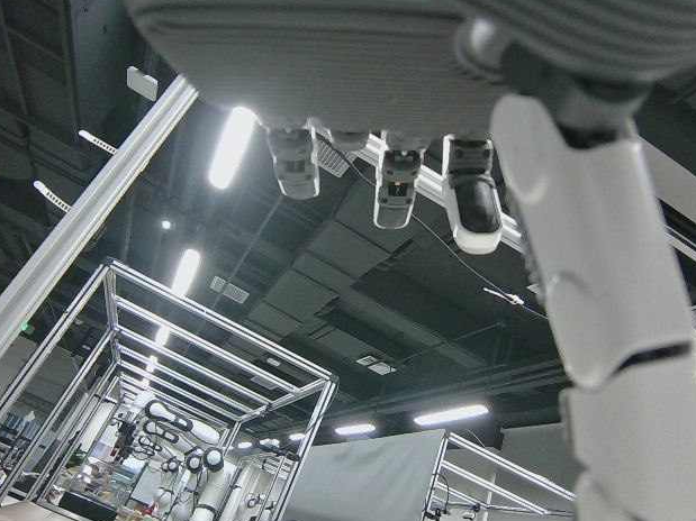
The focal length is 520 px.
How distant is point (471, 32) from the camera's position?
7.4cm

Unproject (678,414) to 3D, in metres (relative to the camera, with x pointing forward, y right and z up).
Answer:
(0.069, 0.044, -0.021)

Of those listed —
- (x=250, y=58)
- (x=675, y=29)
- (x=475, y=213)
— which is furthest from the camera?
(x=475, y=213)

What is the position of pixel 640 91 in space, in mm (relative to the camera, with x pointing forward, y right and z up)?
(71, 40, 23)

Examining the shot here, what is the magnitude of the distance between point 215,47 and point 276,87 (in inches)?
0.48

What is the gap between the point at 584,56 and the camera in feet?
0.218

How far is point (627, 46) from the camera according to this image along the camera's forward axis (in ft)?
0.211

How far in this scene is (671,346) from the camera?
0.069 metres

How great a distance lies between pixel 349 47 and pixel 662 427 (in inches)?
2.76

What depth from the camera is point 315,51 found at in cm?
8.1

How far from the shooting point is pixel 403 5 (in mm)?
73

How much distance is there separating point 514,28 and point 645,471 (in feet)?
0.200

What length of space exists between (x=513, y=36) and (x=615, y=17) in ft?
0.040

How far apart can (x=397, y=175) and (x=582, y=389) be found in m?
0.156

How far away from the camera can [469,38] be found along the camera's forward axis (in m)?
0.076

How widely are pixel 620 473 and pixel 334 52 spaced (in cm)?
7.4

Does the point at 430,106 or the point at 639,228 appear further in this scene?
the point at 430,106

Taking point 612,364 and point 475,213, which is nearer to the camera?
point 612,364

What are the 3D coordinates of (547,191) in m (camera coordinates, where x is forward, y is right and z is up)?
(0.076, 0.029, 0.010)

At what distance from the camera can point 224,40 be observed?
83mm

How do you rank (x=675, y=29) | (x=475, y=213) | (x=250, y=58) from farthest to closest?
(x=475, y=213) → (x=250, y=58) → (x=675, y=29)

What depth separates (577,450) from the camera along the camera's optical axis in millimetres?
76
